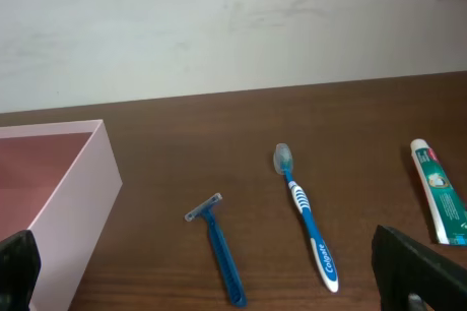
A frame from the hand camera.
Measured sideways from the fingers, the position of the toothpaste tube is 22 centimeters right.
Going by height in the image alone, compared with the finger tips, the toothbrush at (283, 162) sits higher.
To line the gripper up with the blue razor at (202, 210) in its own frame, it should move 1 centimeter right and 15 centimeters down.
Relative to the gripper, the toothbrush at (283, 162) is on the right.
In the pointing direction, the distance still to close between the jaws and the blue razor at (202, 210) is 21 centimeters.
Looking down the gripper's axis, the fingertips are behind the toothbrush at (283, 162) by 26 centimeters.
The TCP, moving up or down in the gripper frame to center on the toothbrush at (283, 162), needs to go 13 centimeters down.
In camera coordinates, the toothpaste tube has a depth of 27 centimeters.
